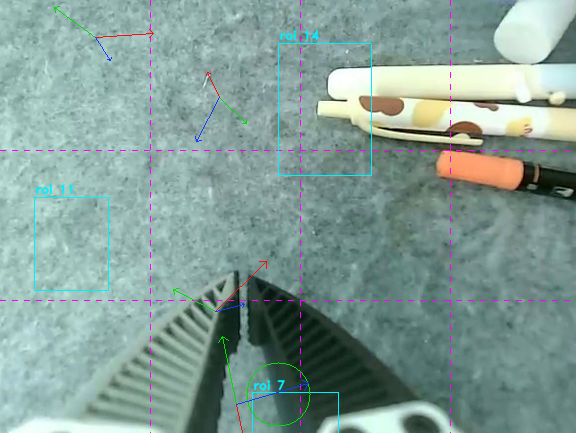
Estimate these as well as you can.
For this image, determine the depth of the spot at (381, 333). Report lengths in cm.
14.7 cm
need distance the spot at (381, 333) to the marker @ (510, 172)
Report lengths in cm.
6.7 cm
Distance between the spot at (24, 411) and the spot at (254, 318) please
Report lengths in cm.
9.1 cm
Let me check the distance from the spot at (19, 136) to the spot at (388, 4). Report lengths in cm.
15.1 cm
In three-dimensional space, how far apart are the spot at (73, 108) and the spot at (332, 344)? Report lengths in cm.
13.6 cm
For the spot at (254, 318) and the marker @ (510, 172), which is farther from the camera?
the marker @ (510, 172)
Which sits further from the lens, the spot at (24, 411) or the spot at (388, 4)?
the spot at (388, 4)
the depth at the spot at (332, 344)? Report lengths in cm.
9.2 cm
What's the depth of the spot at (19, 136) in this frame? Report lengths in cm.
16.5 cm
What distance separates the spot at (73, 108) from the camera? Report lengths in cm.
16.8 cm
